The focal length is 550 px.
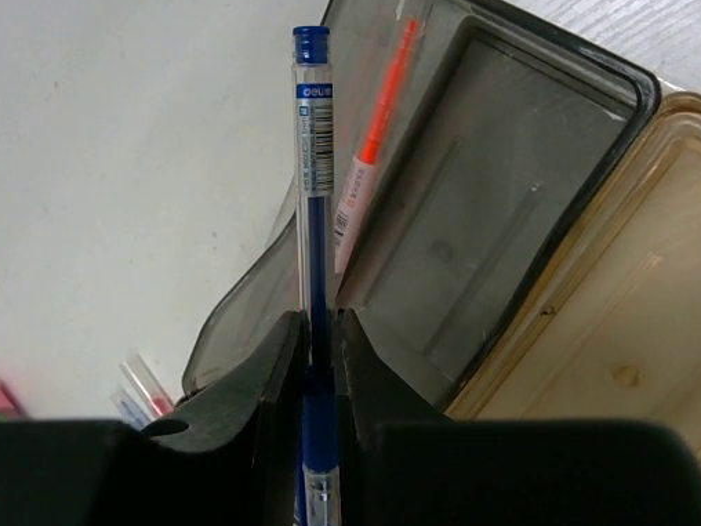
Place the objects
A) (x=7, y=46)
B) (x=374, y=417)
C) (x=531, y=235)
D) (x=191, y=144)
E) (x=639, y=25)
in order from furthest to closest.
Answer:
(x=7, y=46)
(x=191, y=144)
(x=531, y=235)
(x=639, y=25)
(x=374, y=417)

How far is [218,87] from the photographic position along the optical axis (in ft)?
0.78

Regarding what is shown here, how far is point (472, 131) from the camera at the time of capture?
18.5 cm

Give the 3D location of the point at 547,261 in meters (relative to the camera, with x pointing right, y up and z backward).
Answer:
(0.044, 0.000, -0.123)

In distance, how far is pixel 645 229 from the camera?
16.7cm

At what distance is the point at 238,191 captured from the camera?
9.69 inches

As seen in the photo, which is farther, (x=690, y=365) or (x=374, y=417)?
(x=690, y=365)

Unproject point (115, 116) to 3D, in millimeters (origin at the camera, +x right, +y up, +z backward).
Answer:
(-122, 76, -278)

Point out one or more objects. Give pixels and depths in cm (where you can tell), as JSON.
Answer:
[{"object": "orange pen", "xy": [380, 123], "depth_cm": 17.0}, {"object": "clear plastic compartment tray", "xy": [504, 40]}, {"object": "slim blue ballpoint pen", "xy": [311, 192], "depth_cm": 12.1}]

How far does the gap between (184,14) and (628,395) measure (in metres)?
0.23

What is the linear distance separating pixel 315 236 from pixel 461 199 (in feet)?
0.28

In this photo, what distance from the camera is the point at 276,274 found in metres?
0.20

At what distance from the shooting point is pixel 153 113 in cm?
26.3

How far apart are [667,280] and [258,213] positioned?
0.524 ft

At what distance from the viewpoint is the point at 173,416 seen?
79mm

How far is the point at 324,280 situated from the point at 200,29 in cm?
16.4

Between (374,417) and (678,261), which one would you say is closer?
(374,417)

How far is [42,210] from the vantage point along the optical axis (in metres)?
0.33
